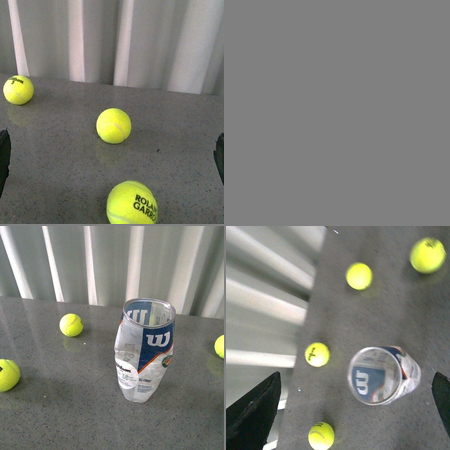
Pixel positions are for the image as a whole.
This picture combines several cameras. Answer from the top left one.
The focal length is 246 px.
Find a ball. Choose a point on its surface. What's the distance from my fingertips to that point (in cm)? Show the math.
Where the fingertips would meet: at (108, 138), depth ≈ 10.0 cm
Ball: at (132, 205), depth ≈ 29.9 cm
Forward = object depth - fingertip depth = 29.9 - 10.0 = 19.9 cm
Right of the fingertips ≈ 4.5 cm
Down from the fingertips ≈ 12.7 cm
Total distance = √(forward² + right² + down²) = √(19.9² + 4.5² + 12.7²) = 24.0 cm
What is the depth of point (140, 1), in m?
0.562
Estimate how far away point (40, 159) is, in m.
0.450
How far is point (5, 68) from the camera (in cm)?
76.2
